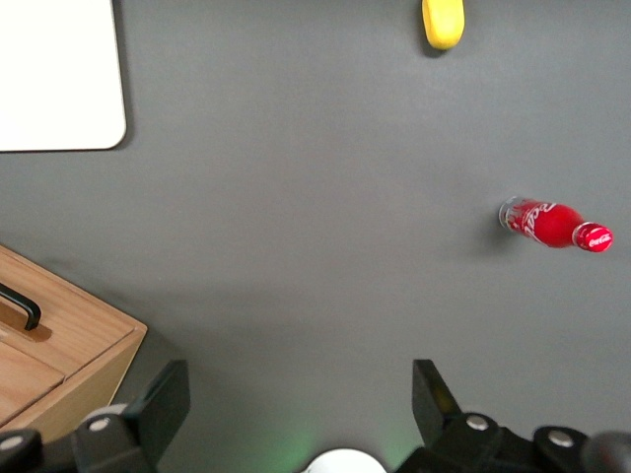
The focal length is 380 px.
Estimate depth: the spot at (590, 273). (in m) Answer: That's 0.566 m.
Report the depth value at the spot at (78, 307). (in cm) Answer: Roughly 55.1 cm.
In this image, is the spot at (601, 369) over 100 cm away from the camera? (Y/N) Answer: N.
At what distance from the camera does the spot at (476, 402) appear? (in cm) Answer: It's roughly 61.4 cm from the lens.
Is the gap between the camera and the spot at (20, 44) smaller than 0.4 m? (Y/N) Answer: N.
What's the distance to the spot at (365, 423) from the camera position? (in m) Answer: It's roughly 0.628 m from the lens.
